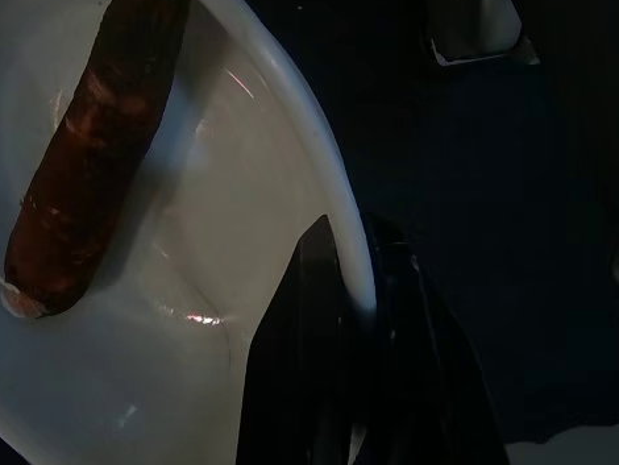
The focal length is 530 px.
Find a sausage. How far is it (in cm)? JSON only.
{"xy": [59, 239], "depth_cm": 13.3}
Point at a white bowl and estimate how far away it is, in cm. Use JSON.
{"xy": [116, 391], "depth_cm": 14.9}
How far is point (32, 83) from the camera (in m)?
0.141
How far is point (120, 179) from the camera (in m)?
0.127
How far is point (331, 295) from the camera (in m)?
0.071
